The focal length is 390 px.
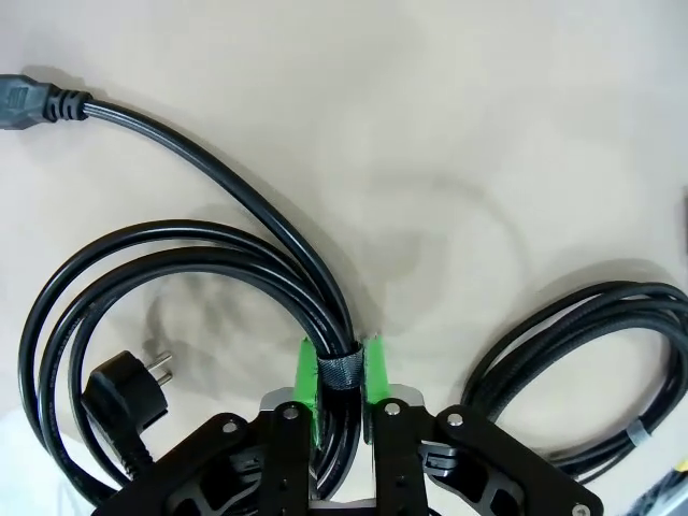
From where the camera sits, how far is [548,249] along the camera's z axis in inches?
5.15

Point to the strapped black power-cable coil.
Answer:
(327, 312)

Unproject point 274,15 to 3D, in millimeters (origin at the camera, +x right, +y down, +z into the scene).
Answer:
(-21, -76, 101)

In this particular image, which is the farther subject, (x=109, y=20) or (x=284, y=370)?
(x=284, y=370)

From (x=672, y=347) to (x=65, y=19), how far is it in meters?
0.31

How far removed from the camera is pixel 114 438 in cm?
13.4

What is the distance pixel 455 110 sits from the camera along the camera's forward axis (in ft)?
0.36

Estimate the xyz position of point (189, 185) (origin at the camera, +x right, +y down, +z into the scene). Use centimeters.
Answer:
(-5.4, -2.8, 12.9)

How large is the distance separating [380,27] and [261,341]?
12.7cm

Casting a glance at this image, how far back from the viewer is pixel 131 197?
0.436 feet

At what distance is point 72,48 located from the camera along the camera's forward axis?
10.5 centimetres

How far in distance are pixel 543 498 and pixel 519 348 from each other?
8.0cm

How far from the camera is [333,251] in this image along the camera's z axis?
138 millimetres

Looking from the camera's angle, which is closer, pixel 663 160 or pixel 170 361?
pixel 663 160

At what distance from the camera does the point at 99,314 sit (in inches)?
5.42

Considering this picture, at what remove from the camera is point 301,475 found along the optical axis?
0.08 m

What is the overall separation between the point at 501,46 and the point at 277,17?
6.9 centimetres

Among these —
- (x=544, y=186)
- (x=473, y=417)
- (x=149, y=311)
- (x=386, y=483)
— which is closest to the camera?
(x=386, y=483)
